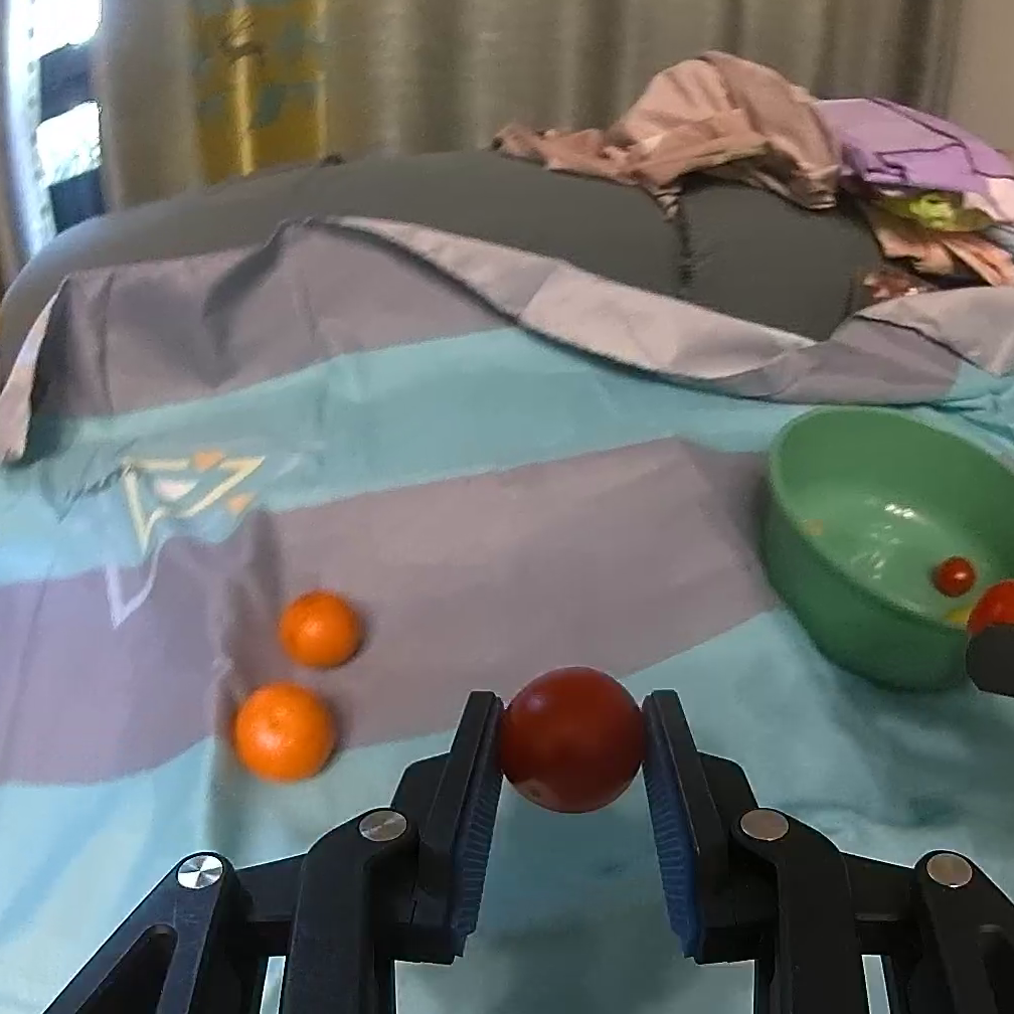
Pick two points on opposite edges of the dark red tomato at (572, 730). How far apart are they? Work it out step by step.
True span ≈ 2.8 cm
Edges: (572, 667), (572, 813)
Apparent span = 813 - 667 = 146 px
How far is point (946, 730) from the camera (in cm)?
28.1
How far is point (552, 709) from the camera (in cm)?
10.8
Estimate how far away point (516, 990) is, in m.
0.180
